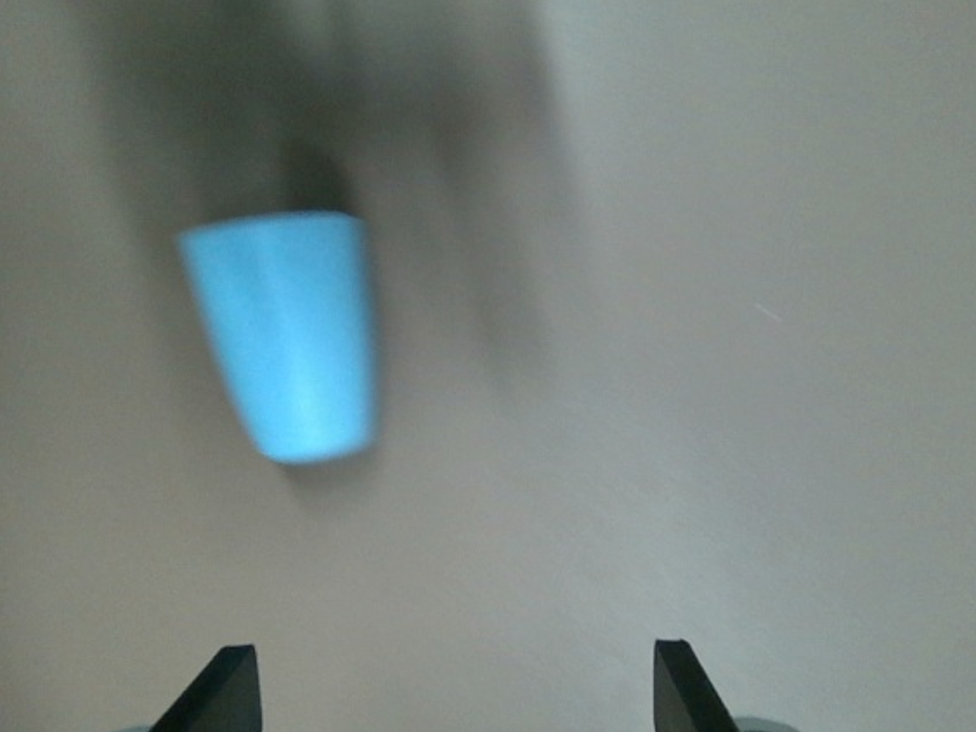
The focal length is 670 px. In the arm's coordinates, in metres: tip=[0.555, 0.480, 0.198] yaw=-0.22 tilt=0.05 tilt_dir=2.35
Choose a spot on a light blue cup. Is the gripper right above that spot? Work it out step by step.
Light blue cup: pixel (279, 283)
Spot straight below the gripper: (494, 488)
Error right in the picture ≈ -0.089 m
Error up in the picture ≈ 0.103 m
Picture right, in the arm's axes = (cos(yaw), sin(yaw)) = (cos(-0.22), sin(-0.22)) = (0.976, -0.218)
Picture up, in the arm's axes = (-sin(yaw), cos(yaw)) = (0.218, 0.976)
Move = error right · picture right + error up · picture up = -0.089 · (0.976, -0.218) + 0.103 · (0.218, 0.976) = (-0.064, 0.120) m
New position = tip + move = (0.555, 0.480) + (-0.064, 0.120) = (0.491, 0.600) m
Distance to move = √((-0.064)² + 0.120²) = 0.136 m
Lined up (within 0.02 m)? 0.136 ≥ 0.02, so no
